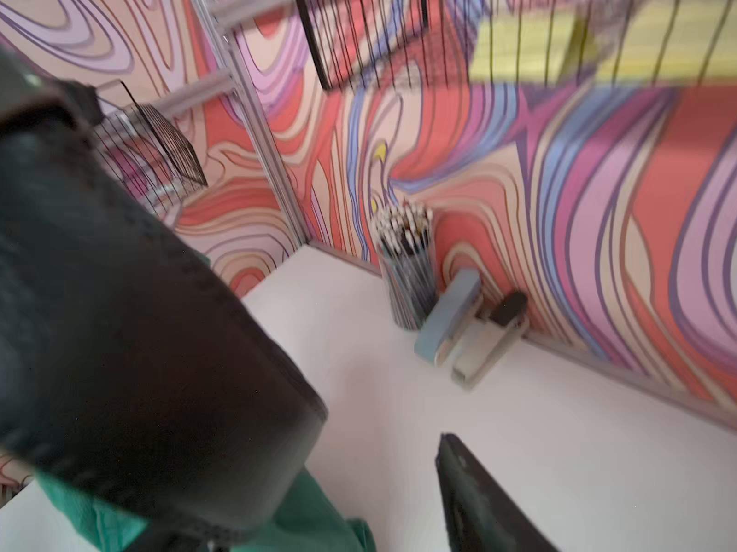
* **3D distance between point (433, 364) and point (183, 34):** 674 millimetres
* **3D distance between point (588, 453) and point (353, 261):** 492 millimetres
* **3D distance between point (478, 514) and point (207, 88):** 697 millimetres
